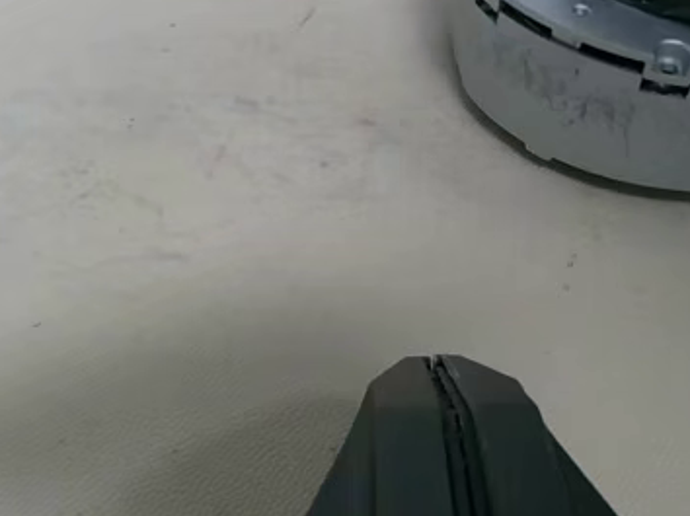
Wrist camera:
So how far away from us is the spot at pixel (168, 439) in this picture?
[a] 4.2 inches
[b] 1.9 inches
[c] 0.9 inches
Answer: [a]
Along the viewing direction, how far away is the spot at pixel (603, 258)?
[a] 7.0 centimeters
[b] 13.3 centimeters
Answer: [b]
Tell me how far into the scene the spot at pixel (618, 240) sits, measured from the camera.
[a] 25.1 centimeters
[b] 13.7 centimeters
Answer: [b]
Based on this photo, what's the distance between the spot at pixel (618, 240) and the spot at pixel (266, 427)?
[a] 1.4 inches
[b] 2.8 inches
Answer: [b]
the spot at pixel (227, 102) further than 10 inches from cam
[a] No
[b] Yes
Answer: [a]
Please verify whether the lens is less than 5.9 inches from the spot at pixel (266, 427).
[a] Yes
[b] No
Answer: [a]
